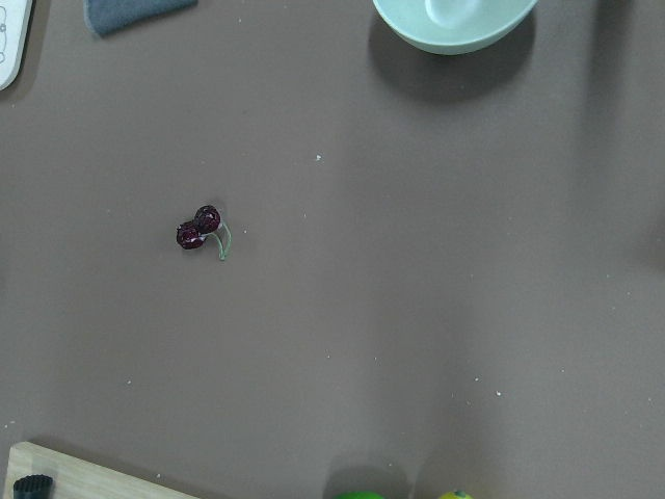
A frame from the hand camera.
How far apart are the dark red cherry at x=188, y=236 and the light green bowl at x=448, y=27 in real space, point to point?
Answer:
approx. 28.5 centimeters
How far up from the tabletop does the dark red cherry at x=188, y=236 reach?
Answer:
approx. 2.0 centimeters
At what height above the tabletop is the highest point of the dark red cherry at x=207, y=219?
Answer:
approx. 2.4 centimeters
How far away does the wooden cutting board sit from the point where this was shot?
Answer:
approx. 46.3 centimeters
